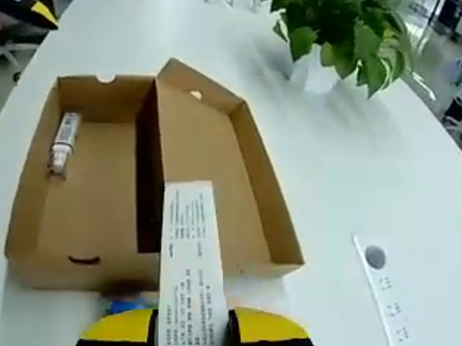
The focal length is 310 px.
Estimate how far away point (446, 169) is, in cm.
59.1
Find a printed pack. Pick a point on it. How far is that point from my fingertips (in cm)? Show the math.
Where the fingertips would meet: pixel (220, 301), depth ≈ 12.8 cm
Printed pack: pixel (189, 269), depth ≈ 13.0 cm
Forward = object depth - fingertip depth = 13.0 - 12.8 = 0.2 cm
Right of the fingertips ≈ -1.3 cm
Down from the fingertips ≈ -1.5 cm
Straight-line distance = √(forward² + right² + down²) = √(0.2² + (-1.3)² + (-1.5)²) = 2.0 cm
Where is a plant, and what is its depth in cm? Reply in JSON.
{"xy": [341, 19], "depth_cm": 49.9}
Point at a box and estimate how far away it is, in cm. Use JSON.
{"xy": [99, 210], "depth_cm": 37.8}
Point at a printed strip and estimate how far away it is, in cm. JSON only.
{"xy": [392, 313], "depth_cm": 33.2}
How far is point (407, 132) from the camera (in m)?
0.660
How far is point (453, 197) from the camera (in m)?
0.525
